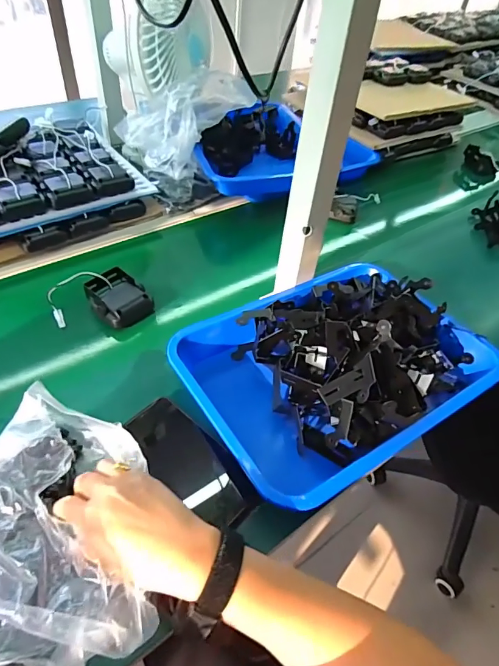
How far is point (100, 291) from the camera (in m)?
0.59
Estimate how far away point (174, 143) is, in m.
0.72
